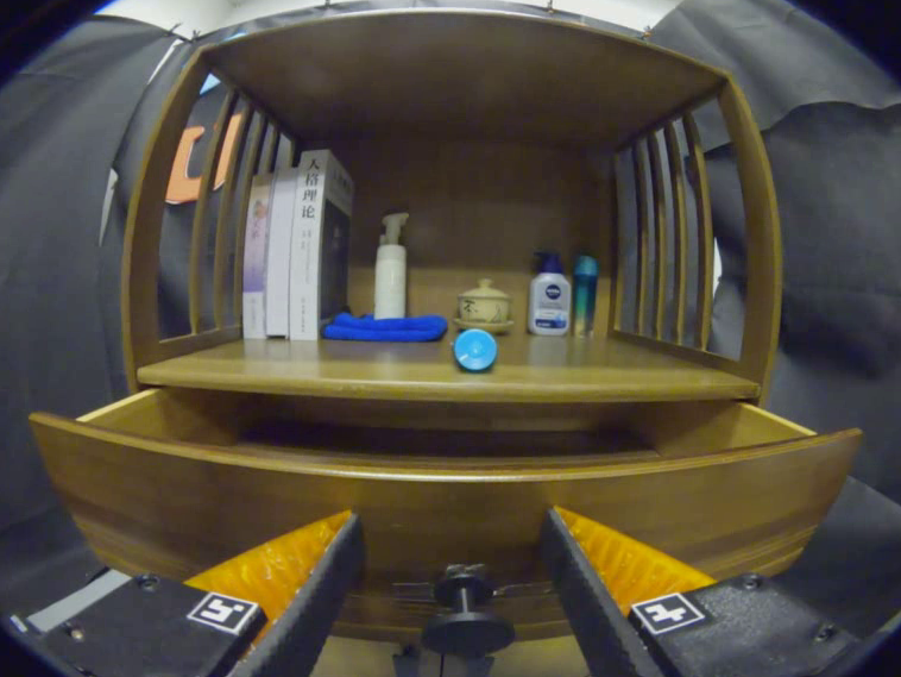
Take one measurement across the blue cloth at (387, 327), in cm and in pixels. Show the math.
True size ≈ 14.6 cm
Edges: (327, 326), (446, 329)
Apparent size = √((446 - 327)² + (329 - 326)²) = 119 px
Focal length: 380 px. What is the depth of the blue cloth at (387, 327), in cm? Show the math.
Depth = focal length × true size / apparent size = 380 × 14.6 / 119 = 46.6 cm
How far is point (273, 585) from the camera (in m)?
0.085
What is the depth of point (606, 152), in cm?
53.3
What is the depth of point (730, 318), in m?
0.792
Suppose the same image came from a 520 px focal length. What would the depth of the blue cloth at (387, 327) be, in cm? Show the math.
Depth = focal length × true size / apparent size = 520 × 14.6 / 119 = 63.8 cm
